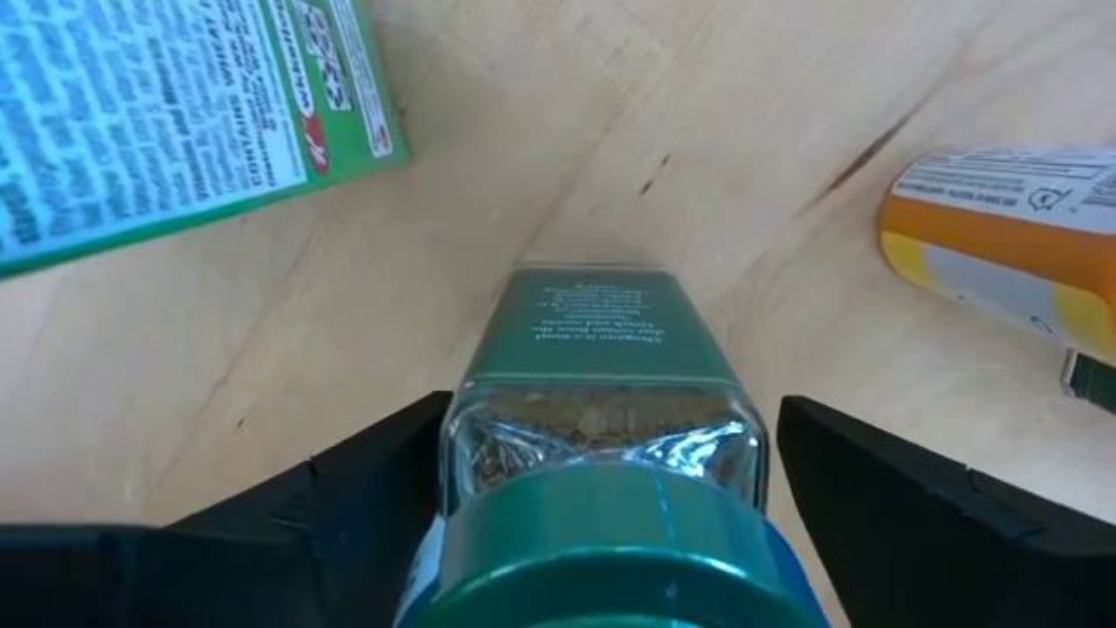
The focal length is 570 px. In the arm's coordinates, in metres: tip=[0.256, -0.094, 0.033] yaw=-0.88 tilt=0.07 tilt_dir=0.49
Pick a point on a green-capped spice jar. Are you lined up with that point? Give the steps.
Green-capped spice jar: at (602, 435)
Spot straight below the gripper: (598, 343)
Error right in the image ≈ -0.006 m
Error up in the image ≈ 0.014 m, after correcting for the viewing angle (in raw pixels, the point is below the landing spot)
Image right, in the arm's axes = (cos(yaw), sin(yaw)) = (cos(-0.88), sin(-0.88)) = (0.637, -0.771)
Image up, in the arm's axes = (-sin(yaw), cos(yaw)) = (0.771, 0.637)
Move = error right · image right + error up · image up = -0.006 · (0.637, -0.771) + 0.014 · (0.771, 0.637) = (0.007, 0.014) m
Goal = tip + move = (0.256, -0.094) + (0.007, 0.014) = (0.263, -0.080) m
Distance to move = √(0.007² + 0.014²) = 0.016 m
Lined up (within 0.02 m)? 0.016 < 0.02, so yes
